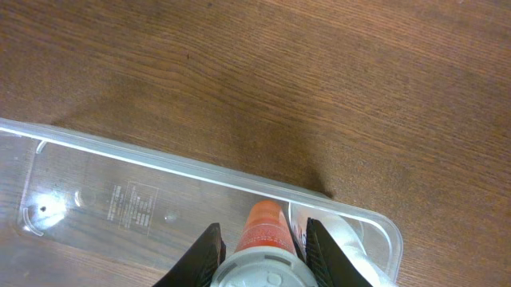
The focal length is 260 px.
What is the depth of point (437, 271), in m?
0.25
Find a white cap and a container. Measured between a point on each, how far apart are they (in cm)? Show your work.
White cap: at (261, 266), depth ≈ 7.6 cm
Container: at (110, 203), depth ≈ 25.1 cm
Offset across the image ≈ 14.3 cm
Depth offset = 25.1 - 7.6 = 17.5 cm
Distance = √(offset across the image² + depth offset²) = √(14.3² + 17.5²) = 22.6 cm
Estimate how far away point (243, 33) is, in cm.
24.8
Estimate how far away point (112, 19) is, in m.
0.25
